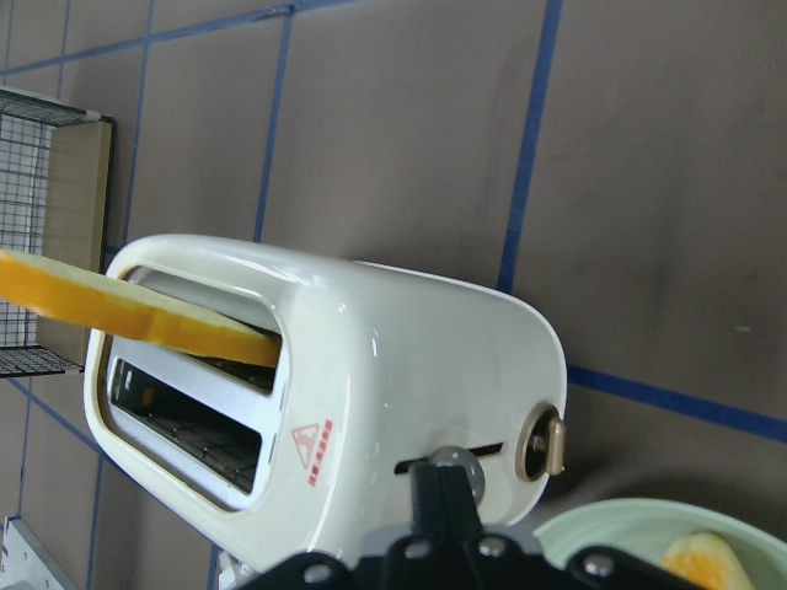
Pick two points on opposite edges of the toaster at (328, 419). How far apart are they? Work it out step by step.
True span ≈ 25.5 cm
Opposite edges: (85, 377), (560, 459)
Apparent span = √((560 - 85)² + (459 - 377)²) = 482 px
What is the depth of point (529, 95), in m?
0.339
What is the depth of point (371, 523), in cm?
20.0
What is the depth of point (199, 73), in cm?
56.4
